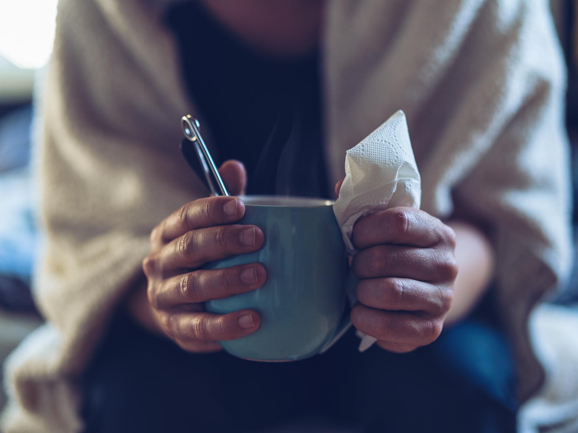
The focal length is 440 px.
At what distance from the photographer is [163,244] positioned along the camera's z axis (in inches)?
11.6

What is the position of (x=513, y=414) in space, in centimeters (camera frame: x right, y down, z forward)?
(23, 21, 46)

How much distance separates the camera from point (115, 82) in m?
0.54

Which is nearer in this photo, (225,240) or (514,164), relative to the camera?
(225,240)

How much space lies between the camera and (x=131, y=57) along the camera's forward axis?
54 cm

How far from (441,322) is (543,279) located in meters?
0.34

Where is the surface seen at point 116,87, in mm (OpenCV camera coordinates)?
(-208, -155, 541)

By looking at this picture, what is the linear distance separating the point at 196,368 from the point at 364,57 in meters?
0.40

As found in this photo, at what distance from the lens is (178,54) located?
55 centimetres

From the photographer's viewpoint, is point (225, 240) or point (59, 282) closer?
point (225, 240)

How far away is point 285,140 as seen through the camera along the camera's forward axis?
1.07 ft

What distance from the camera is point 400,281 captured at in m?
0.24

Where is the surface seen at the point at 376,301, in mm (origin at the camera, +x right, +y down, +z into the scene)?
(49, 47, 247)

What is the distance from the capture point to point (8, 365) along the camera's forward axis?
59cm

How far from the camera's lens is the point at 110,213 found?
557 millimetres

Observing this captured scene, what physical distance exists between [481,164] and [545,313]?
344 mm

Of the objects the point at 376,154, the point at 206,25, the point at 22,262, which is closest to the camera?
the point at 376,154

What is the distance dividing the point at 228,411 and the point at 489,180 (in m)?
0.40

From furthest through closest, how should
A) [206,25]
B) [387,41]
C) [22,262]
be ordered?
1. [22,262]
2. [206,25]
3. [387,41]

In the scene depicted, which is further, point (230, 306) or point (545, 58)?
point (545, 58)

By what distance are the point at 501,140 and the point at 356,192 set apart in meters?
0.36

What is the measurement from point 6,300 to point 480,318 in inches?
36.7

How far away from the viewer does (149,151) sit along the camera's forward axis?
56cm
